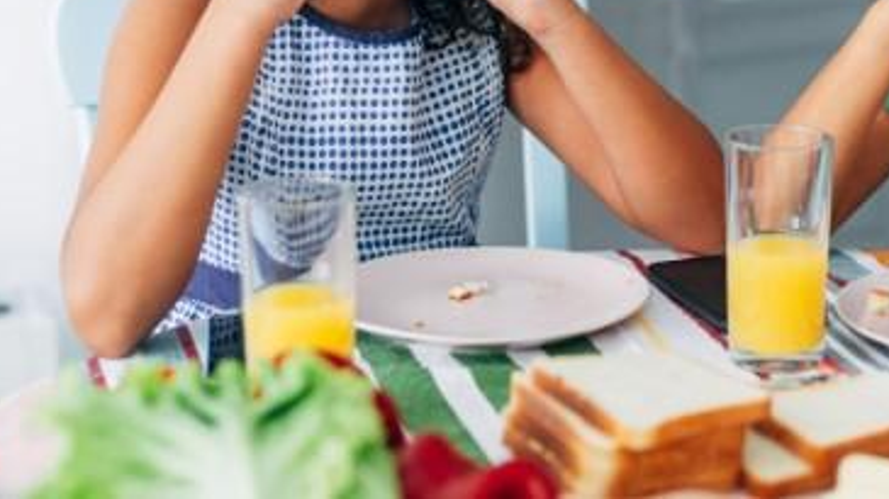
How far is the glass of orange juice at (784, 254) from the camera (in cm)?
136.9
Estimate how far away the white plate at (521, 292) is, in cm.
149.3
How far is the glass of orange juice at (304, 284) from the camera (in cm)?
124.5
